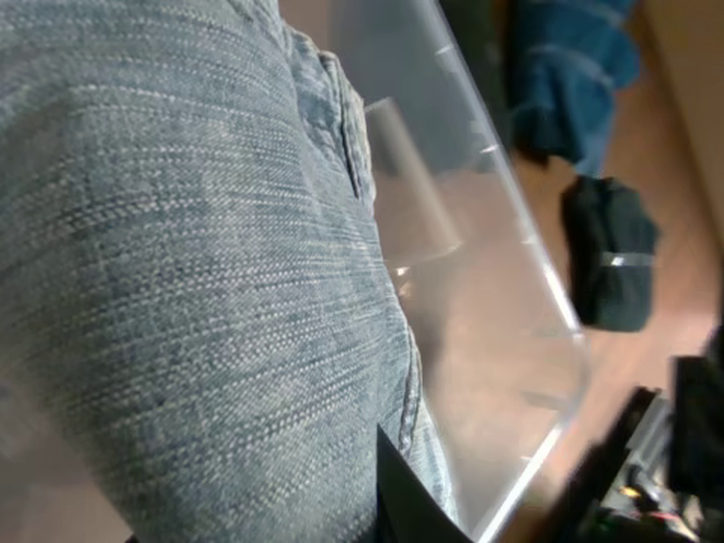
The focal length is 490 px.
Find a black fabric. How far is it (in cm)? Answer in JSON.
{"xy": [608, 225], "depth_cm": 49.9}
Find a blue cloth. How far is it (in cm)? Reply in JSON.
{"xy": [575, 61], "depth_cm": 45.8}
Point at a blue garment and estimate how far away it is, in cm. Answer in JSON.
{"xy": [169, 332], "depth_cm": 6.4}
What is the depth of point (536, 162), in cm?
49.2
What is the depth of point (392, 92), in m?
0.396
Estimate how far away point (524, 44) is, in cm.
45.8
